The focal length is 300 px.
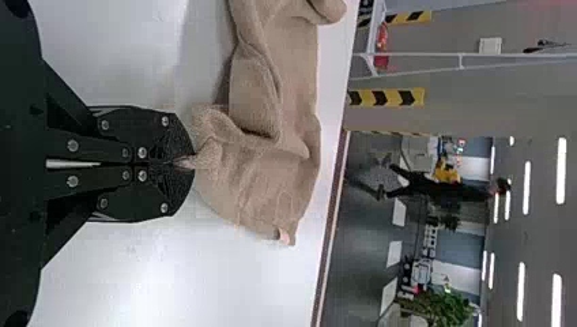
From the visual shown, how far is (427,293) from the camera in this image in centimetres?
830.6

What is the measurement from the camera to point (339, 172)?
3.069 m

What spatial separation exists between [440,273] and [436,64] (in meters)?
12.307

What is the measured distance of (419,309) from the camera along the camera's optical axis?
291.99 inches

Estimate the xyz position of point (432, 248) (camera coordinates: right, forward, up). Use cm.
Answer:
(583.7, 1233.1, -362.4)

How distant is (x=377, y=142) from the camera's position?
4506 mm

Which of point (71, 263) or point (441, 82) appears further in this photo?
point (441, 82)

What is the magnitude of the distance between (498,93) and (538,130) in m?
0.670

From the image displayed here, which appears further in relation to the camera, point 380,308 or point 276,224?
point 380,308

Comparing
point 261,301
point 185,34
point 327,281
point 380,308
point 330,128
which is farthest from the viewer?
point 380,308

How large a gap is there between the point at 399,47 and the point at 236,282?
226.6 centimetres

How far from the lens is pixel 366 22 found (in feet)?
7.745

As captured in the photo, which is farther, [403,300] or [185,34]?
[403,300]

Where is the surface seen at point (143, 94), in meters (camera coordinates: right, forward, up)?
(-0.122, 0.241, 0.055)

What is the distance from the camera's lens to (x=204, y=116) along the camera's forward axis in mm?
267

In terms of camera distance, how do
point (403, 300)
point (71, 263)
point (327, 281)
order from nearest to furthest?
point (71, 263) < point (327, 281) < point (403, 300)

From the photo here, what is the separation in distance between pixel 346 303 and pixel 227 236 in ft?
12.817

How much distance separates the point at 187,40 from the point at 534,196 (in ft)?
26.546

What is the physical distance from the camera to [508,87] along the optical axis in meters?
1.802

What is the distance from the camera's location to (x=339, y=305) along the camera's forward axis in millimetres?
3504

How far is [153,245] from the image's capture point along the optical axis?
255 mm

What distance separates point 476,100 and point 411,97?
0.401m

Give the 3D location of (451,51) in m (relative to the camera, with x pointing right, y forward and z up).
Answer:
(1.088, 2.017, 0.764)
